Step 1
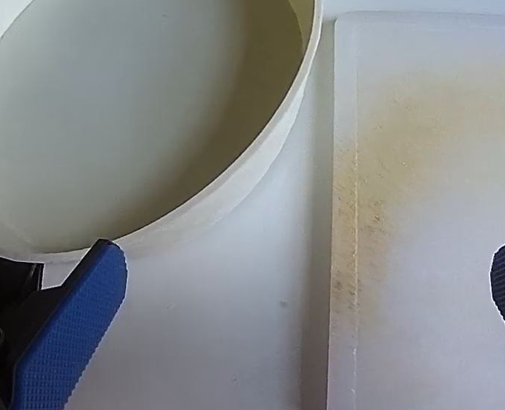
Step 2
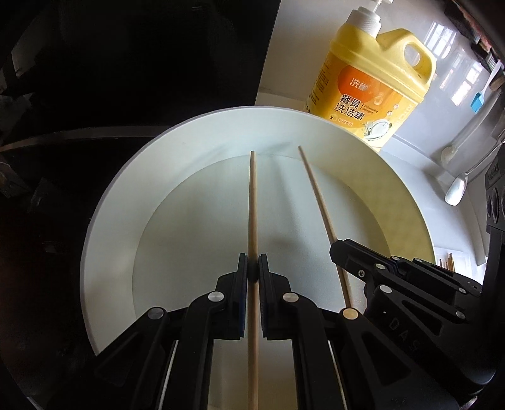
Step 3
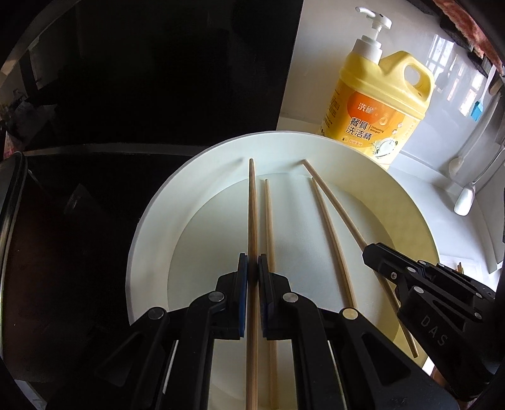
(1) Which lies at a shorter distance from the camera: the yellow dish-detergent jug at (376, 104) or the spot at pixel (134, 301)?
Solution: the spot at pixel (134, 301)
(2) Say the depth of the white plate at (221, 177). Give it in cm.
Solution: ~19.6 cm
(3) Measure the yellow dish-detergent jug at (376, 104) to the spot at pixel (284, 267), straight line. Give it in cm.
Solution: ~20.9 cm
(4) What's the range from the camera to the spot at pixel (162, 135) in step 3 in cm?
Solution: ~25.3 cm
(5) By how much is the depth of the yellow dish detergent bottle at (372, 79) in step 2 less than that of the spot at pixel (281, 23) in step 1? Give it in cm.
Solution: 15.0 cm
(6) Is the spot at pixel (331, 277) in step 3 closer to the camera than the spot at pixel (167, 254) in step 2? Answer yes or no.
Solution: no
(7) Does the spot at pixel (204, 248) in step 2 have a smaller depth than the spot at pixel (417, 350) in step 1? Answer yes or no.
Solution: yes
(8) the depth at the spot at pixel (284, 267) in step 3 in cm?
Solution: ~17.2 cm
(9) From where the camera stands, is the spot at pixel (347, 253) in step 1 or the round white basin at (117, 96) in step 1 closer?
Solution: the spot at pixel (347, 253) in step 1
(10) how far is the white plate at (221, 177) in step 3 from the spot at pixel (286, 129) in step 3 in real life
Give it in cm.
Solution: ~17.3 cm
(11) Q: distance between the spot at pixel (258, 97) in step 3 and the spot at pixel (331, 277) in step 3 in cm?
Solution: ~21.1 cm
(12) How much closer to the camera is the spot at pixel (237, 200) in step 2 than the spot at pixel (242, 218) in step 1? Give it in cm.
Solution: 9.9 cm
